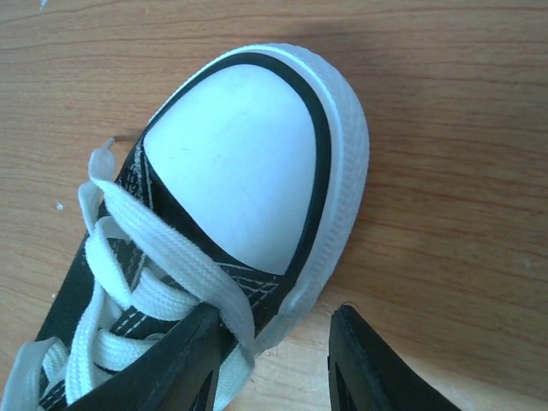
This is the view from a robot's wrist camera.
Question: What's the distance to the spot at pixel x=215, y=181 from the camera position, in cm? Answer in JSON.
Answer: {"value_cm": 9.4}

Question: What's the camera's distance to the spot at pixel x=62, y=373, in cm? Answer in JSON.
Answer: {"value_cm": 10.1}

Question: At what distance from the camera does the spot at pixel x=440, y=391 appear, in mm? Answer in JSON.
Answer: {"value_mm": 108}

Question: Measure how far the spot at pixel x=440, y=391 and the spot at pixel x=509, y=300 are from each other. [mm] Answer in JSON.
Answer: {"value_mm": 37}

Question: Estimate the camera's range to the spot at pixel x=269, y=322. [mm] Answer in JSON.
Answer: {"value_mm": 99}

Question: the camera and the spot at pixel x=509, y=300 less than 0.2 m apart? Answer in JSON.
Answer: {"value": true}

